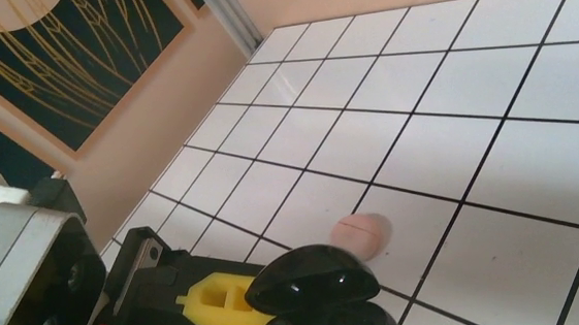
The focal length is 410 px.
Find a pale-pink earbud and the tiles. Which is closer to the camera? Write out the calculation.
Pale-pink earbud: at (360, 232), depth ≈ 37.9 cm
Tiles: at (497, 262), depth ≈ 31.5 cm
Depths: 31.5 < 37.9
Closer to the camera: tiles
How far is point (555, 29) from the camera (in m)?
0.41
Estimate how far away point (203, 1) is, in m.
0.78
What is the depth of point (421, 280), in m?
0.34
